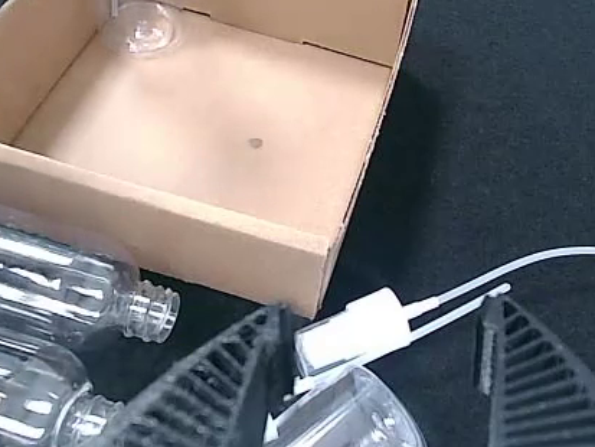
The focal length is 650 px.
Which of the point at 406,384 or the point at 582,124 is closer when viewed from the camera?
the point at 406,384

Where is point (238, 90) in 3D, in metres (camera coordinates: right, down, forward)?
(-0.027, -0.062, 0.305)

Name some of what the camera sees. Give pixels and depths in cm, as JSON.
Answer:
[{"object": "cardboard box", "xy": [147, 219], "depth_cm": 22.2}]

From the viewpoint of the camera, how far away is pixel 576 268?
26.5 centimetres

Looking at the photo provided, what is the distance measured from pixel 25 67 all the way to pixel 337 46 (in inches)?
5.43

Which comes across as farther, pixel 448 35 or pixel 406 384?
pixel 448 35

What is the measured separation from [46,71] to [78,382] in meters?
0.14

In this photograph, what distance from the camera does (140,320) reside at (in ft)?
0.75

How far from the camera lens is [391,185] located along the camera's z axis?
28.2 cm

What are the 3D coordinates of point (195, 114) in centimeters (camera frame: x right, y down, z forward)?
(-4.6, -4.9, 29.6)

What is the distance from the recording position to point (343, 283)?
258 millimetres

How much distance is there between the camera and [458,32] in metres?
0.33

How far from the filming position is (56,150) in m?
0.28

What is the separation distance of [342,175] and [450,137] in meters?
0.06

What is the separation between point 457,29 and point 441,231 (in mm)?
123

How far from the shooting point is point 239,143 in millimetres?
289

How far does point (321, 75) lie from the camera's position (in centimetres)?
31.2
